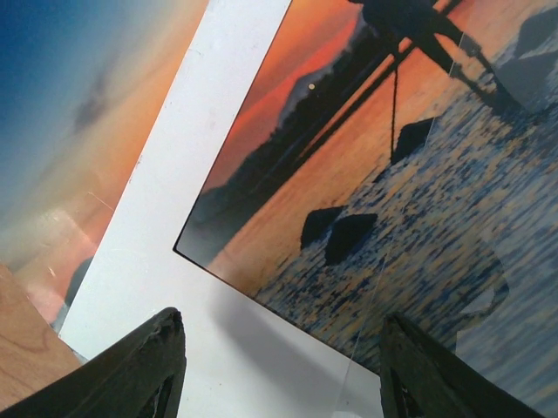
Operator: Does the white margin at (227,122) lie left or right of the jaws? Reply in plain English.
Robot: To grasp the white margin at (227,122), the jaws have to slide left.
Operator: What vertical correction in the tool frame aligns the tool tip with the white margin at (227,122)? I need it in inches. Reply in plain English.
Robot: The vertical component of the white margin at (227,122)'s offset from the gripper axis, in the wrist image, is 1.8 inches up.
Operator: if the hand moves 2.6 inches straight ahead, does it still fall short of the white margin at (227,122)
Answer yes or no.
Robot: No.
